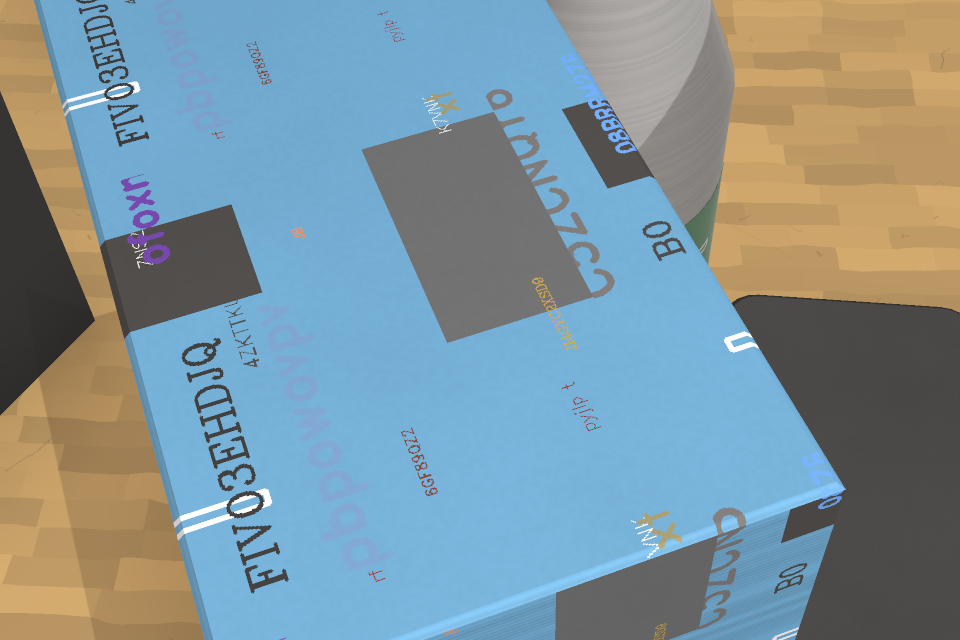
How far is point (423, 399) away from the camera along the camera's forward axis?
14.3 cm

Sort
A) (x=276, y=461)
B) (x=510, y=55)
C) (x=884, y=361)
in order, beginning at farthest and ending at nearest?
1. (x=884, y=361)
2. (x=510, y=55)
3. (x=276, y=461)

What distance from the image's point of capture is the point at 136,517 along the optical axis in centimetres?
38.7

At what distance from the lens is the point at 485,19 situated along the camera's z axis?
178 mm

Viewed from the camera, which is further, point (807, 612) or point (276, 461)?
point (807, 612)

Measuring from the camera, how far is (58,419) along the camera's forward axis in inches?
16.06

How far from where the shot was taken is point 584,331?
148 millimetres

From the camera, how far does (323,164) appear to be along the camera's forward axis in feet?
0.538

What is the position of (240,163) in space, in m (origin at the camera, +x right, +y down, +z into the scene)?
(-0.028, -0.018, 0.164)

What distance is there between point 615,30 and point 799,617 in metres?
0.130

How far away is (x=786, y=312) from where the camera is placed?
0.412 metres

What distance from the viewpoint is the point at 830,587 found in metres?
0.359

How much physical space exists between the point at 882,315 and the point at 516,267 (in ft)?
0.921

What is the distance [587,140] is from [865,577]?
0.230 meters

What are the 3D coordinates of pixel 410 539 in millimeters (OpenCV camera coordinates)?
(-7, 21, 134)

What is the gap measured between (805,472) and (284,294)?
58mm

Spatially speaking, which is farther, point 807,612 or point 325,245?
point 807,612

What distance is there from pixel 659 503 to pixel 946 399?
280 mm

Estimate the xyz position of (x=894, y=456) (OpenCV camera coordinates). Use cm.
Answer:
(11.2, 3.7, 38.1)

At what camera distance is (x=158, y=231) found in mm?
158

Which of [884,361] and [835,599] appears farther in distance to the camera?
[884,361]

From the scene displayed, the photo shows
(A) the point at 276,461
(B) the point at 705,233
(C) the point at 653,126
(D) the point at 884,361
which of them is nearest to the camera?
(A) the point at 276,461

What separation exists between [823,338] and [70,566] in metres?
0.220
